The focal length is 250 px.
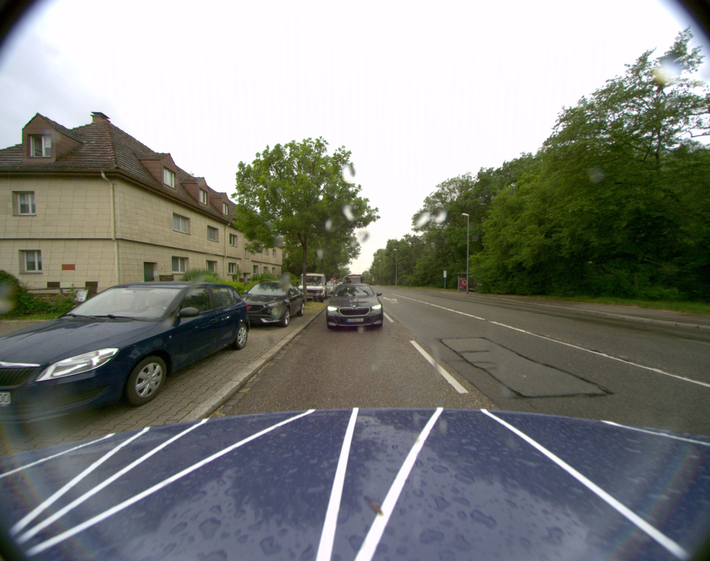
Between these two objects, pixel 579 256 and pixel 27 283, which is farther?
pixel 579 256

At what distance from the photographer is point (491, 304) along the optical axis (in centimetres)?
1714

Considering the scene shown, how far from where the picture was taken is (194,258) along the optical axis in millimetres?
17255

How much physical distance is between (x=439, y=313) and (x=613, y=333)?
5930 millimetres

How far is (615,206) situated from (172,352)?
20243 millimetres

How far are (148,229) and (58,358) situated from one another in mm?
13775

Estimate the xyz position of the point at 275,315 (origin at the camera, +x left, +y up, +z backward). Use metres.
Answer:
(2.47, -0.99, -7.58)

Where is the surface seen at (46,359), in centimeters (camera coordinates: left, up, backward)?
(307, -76, -247)

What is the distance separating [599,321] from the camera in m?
9.96

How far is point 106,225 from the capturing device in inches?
449

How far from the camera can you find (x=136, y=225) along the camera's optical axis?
12442mm

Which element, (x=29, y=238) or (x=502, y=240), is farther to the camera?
(x=502, y=240)

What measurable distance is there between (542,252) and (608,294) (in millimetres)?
5020

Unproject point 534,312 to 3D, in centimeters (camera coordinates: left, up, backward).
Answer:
(-930, -150, -1299)

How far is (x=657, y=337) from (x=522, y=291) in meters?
20.3

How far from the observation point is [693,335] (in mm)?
7599

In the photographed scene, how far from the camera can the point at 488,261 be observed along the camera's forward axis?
3009cm

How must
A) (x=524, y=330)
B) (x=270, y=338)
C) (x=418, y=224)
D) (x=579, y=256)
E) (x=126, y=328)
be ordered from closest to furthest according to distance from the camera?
(x=126, y=328) → (x=270, y=338) → (x=524, y=330) → (x=579, y=256) → (x=418, y=224)

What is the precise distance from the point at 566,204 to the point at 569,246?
203 inches

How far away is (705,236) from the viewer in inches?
438

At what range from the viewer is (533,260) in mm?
20388

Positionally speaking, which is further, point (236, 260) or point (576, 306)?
point (236, 260)

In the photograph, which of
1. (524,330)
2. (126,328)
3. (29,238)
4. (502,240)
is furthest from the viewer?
(502,240)
